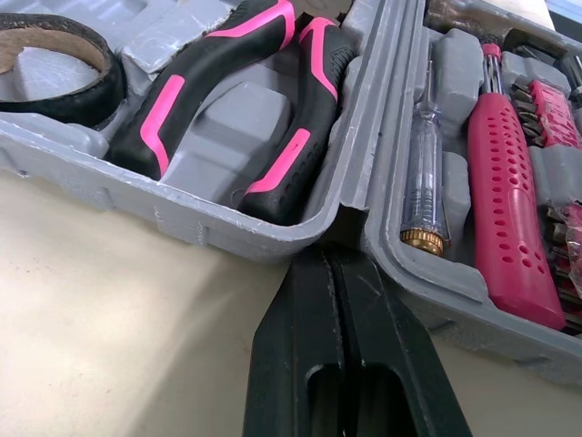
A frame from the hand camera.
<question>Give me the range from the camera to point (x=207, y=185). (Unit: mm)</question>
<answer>98 mm</answer>
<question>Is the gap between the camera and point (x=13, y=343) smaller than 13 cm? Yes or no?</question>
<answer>yes</answer>
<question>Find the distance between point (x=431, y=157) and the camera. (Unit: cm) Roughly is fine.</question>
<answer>11 cm</answer>
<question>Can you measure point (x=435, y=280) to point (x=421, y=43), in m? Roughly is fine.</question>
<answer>0.12 m</answer>
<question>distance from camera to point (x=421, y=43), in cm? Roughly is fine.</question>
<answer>15 cm</answer>
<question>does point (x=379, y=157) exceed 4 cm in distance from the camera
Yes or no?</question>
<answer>yes</answer>
